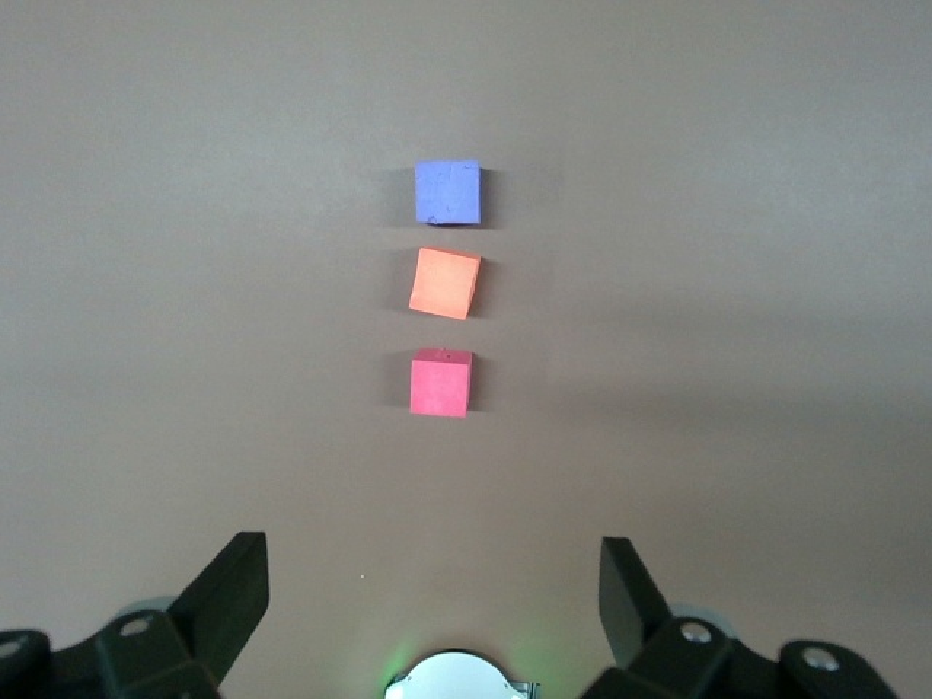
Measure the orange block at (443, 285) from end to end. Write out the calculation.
True size ≈ 6.5 cm
Edge pixels: (438, 313), (451, 250)
Size in pixels = √((451 − 438)² + (313 − 250)²) = 64 px
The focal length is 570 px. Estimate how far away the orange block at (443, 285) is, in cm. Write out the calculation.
Depth = focal length × true size ÷ size in pixels = 570 × 6.5 ÷ 64 = 57.9 cm
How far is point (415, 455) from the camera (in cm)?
67.5
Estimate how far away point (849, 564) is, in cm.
67.3
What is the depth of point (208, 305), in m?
0.65
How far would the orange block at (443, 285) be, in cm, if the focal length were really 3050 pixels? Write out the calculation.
Depth = focal length × true size ÷ size in pixels = 3050 × 6.5 ÷ 64 = 309.8 cm
